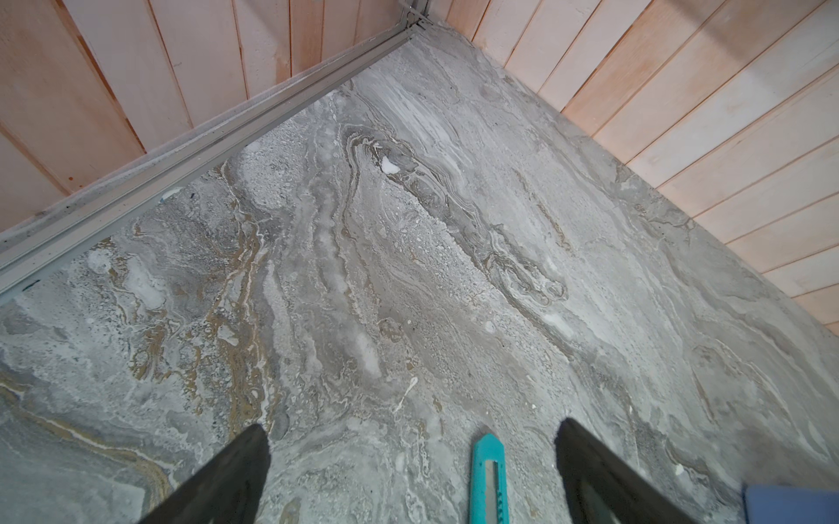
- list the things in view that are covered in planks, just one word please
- walls
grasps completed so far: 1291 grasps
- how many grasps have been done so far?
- 1291 grasps
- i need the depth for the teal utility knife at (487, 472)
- Close to 0.215 meters.
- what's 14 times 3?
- it's 42
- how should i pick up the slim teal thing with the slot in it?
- by its sides, away from the tip
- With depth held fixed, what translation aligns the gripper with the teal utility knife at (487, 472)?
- You'd go 0.058 meters to the right and 0.132 meters down.
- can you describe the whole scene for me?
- a grey, marble-patterned surface with brown streaks meets two walls of pale wooden boards in a corner, with a metal rail along the left one. a slim teal object with a slot lies near the bottom, between two dark blurry gripper fingers. part of something blue shows at the bottom right, and there are a few white specks on the surface.
